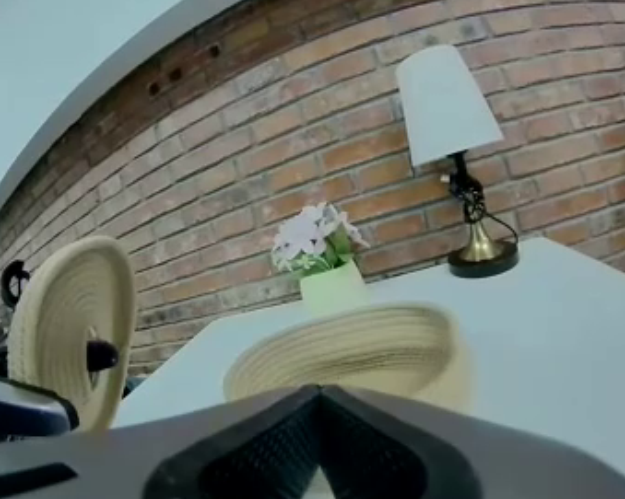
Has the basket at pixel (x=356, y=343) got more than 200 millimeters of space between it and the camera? Yes
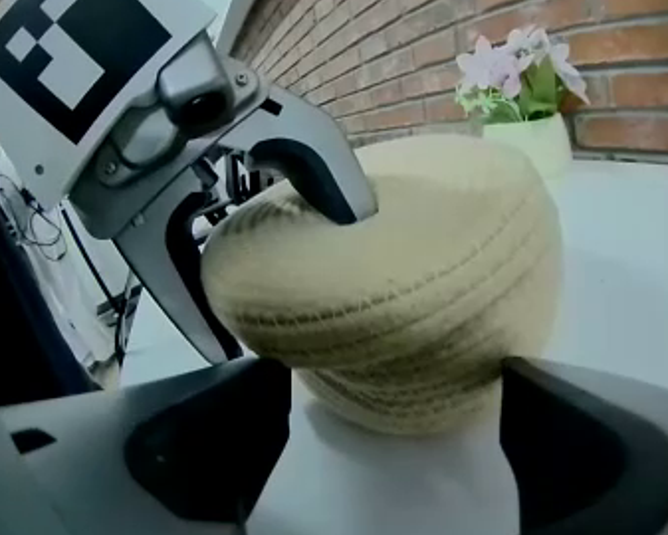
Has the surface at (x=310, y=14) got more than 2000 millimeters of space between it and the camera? No
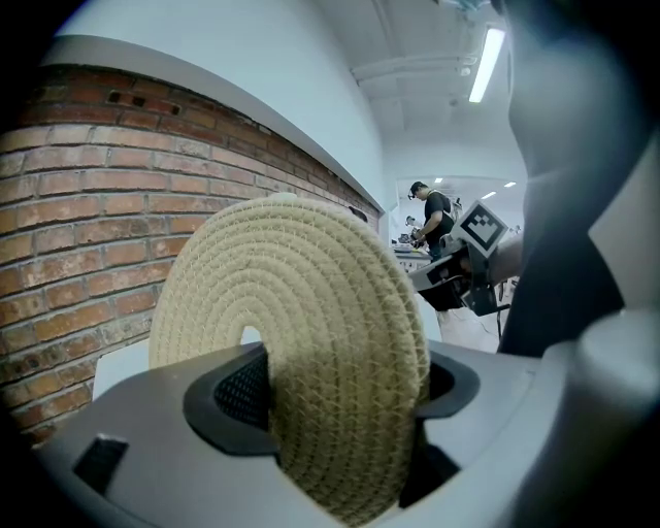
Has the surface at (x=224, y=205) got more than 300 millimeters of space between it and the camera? Yes
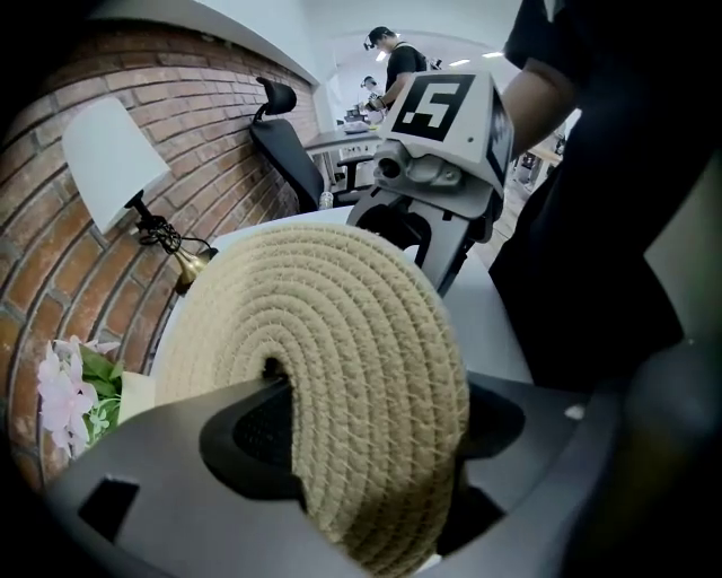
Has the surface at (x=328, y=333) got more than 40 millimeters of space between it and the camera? Yes
